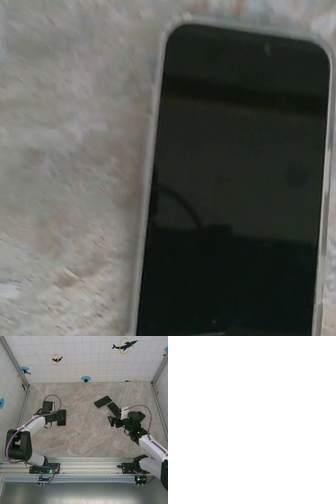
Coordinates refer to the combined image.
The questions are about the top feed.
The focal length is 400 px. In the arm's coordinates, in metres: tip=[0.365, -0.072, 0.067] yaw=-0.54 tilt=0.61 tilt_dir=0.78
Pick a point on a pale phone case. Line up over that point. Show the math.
Pale phone case: pixel (147, 220)
Spot straight below the gripper: (144, 264)
Gap right in the picture ≈ 0.001 m
Gap up in the picture ≈ 0.016 m
Picture right, in the arm's axes = (cos(yaw), sin(yaw)) = (cos(-0.54), sin(-0.54)) = (0.858, -0.514)
Picture up, in the arm's axes = (-sin(yaw), cos(yaw)) = (0.514, 0.858)
Move = gap right · picture right + gap up · picture up = 0.001 · (0.858, -0.514) + 0.016 · (0.514, 0.858) = (0.009, 0.013) m
New position = tip + move = (0.365, -0.072) + (0.009, 0.013) = (0.374, -0.059) m
Distance to move = √(0.009² + 0.013²) = 0.016 m
Lined up before the move (within 0.02 m)? 0.016 < 0.02, so yes
